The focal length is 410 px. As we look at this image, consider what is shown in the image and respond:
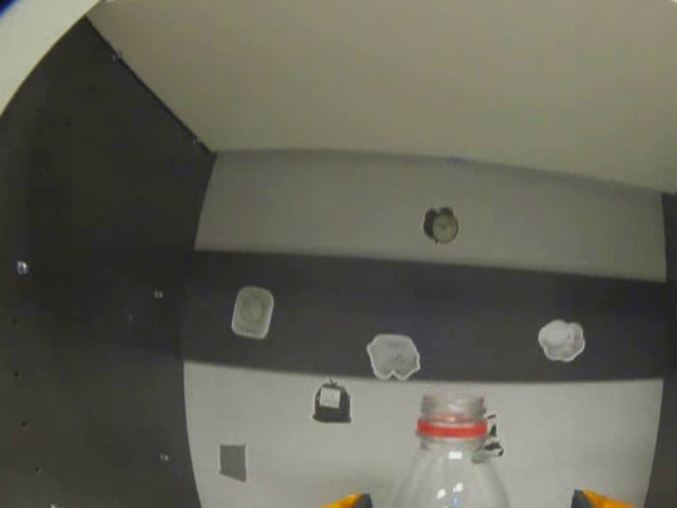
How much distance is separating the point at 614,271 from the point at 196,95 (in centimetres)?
40.9

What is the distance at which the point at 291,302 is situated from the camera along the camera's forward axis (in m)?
0.349

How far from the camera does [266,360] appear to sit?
343 millimetres

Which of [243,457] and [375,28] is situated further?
[243,457]

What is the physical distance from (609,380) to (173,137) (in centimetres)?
46.4

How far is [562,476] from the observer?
280 mm

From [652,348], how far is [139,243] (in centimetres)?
47.0

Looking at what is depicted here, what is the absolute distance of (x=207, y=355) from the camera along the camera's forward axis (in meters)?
0.350

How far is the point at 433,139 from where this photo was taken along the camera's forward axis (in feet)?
1.053

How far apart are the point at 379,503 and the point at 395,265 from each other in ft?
0.822

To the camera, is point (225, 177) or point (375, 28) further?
point (225, 177)

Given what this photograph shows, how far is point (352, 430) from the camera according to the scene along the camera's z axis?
32.1 cm

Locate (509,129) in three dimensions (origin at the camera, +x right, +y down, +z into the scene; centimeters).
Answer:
(12.4, -11.4, 27.9)

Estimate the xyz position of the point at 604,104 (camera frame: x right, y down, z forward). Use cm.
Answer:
(16.7, -12.4, 21.1)

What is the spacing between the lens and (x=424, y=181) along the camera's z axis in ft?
1.159

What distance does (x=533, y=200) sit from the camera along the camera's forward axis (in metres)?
0.339

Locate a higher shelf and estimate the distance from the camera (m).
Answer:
(474,48), 0.195 m

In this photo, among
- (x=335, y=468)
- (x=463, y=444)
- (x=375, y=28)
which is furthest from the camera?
(x=335, y=468)
